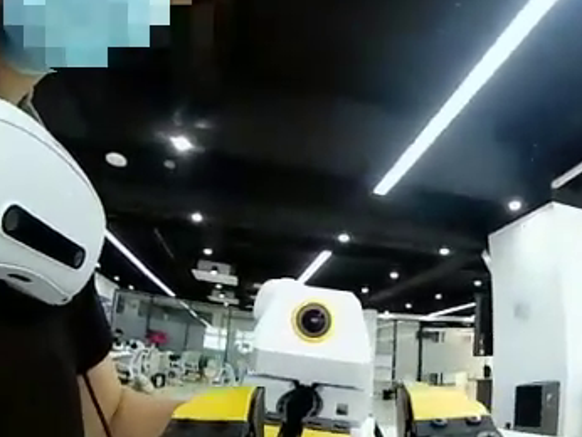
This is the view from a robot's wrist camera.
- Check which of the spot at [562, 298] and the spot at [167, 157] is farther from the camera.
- the spot at [167, 157]
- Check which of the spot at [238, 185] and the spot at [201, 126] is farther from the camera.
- the spot at [238, 185]
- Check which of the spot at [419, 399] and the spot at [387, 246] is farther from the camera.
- the spot at [387, 246]
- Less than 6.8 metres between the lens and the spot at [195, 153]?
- yes
